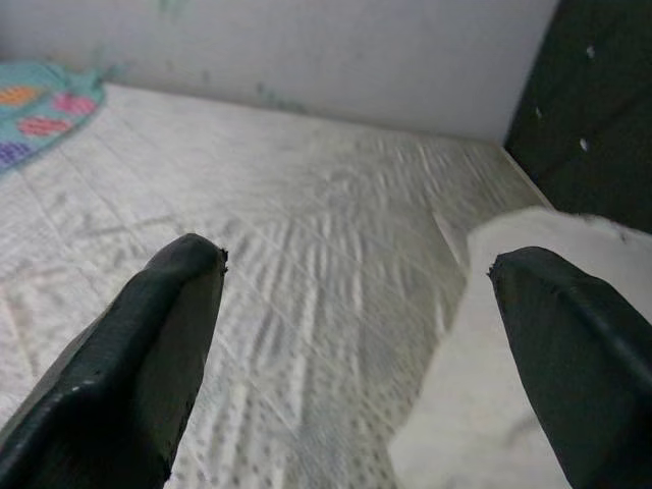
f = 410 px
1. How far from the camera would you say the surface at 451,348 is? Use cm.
54.0 cm
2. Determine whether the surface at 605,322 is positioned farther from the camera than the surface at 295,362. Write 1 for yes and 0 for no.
0
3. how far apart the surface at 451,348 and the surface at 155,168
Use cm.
76.0 cm
